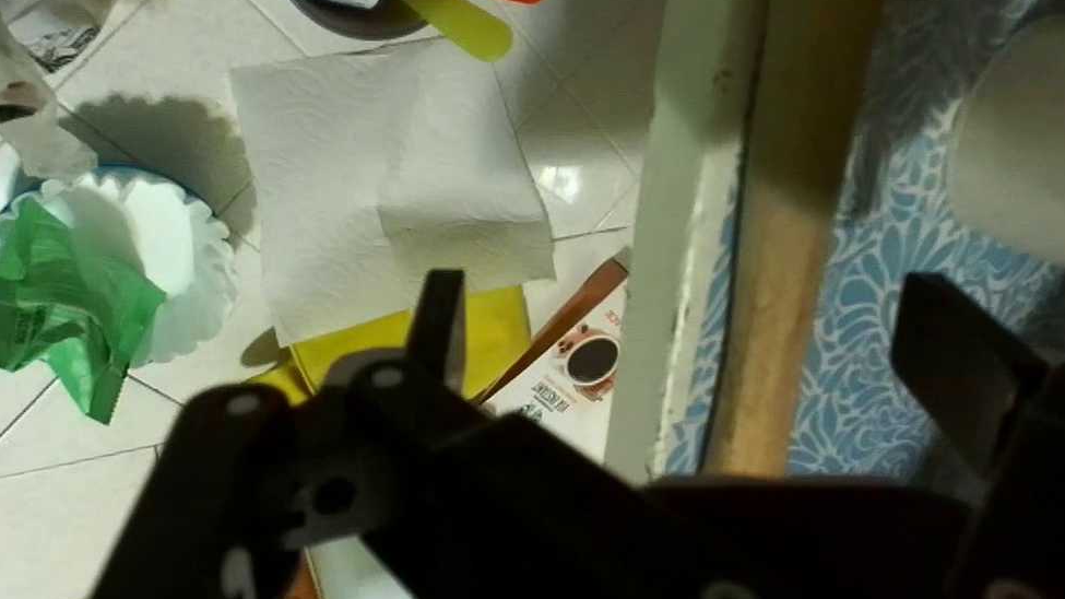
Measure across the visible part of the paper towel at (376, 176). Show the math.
True size ~ 17.5 cm
Opposite edges: (259, 207), (515, 141)
Size in the image = sqrt((515 - 259)**2 + (207 - 141)**2) = 264 px
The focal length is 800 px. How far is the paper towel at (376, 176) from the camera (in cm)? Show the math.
Distance = focal length * true size / size in the image = 800 * 17.5 / 264 = 53.0 cm
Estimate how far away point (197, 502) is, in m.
0.090
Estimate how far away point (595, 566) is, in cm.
7.4
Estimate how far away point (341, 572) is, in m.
0.499
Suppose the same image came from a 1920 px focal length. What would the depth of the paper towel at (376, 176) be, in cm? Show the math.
Distance = focal length * true size / size in the image = 1920 * 17.5 / 264 = 127.3 cm
